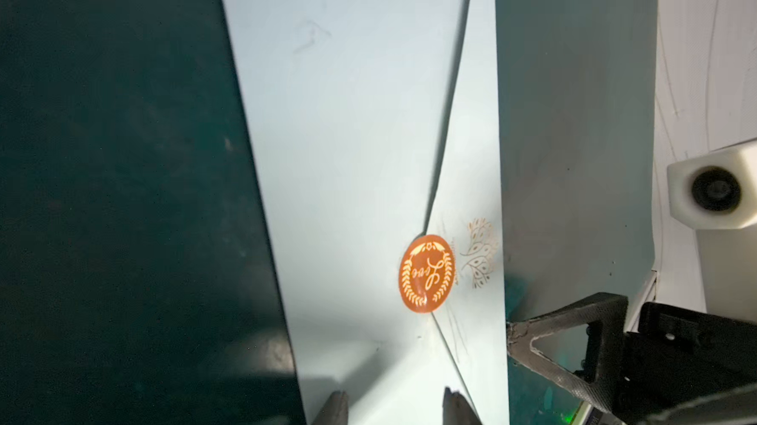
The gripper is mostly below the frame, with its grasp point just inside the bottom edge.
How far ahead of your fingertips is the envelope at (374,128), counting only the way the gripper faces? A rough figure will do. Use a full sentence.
Measured along the approach axis, the fingertips are short of the envelope at (374,128) by 4 centimeters.
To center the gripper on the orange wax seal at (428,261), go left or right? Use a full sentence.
With respect to the fingers, the orange wax seal at (428,261) is located on the right.
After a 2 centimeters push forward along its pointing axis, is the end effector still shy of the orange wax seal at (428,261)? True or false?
true
